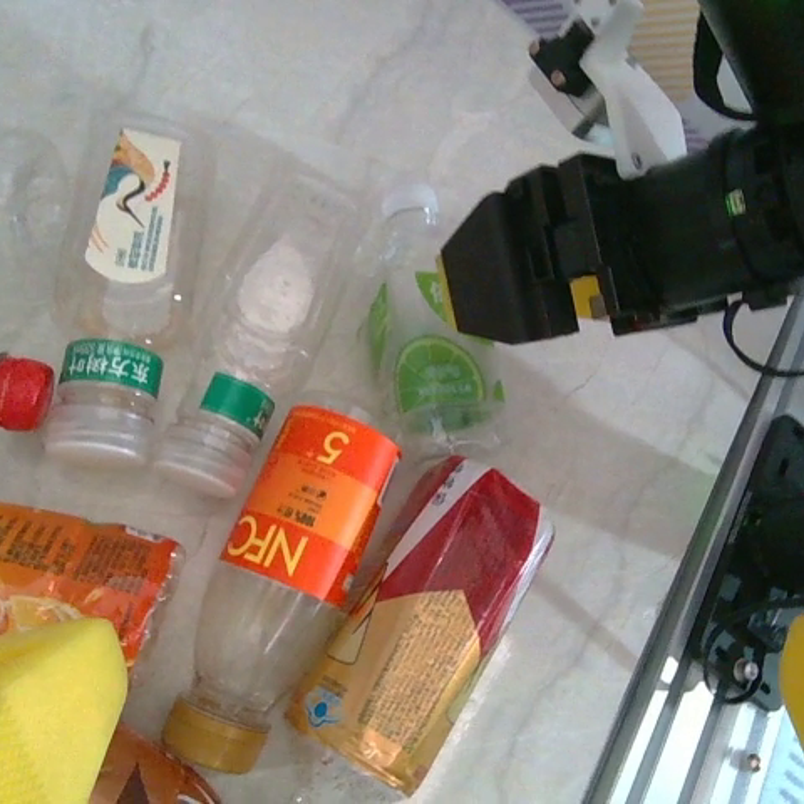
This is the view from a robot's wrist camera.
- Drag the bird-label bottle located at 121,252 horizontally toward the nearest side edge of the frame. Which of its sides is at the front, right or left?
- left
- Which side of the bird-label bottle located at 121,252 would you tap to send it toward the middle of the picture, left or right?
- left
